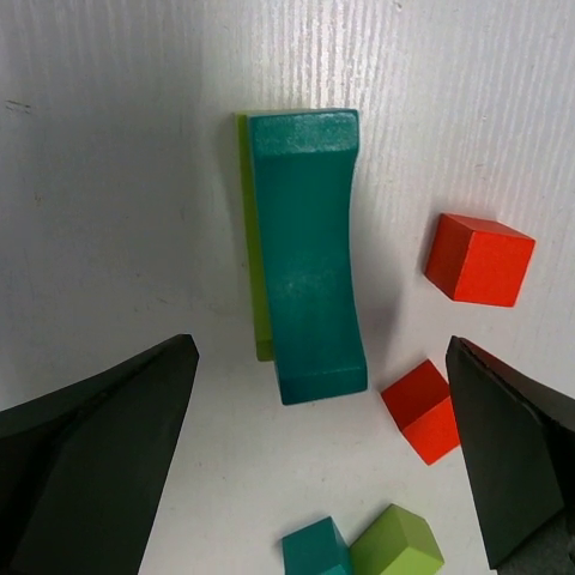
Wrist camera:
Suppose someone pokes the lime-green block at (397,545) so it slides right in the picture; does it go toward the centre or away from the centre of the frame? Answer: Away from the centre
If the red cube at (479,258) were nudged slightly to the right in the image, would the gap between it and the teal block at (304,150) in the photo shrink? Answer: No
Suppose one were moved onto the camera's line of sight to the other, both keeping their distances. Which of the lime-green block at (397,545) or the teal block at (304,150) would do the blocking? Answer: The teal block
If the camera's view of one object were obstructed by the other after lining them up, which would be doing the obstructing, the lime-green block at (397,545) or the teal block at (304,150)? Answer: The teal block
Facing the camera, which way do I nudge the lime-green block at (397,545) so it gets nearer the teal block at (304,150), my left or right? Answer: Right
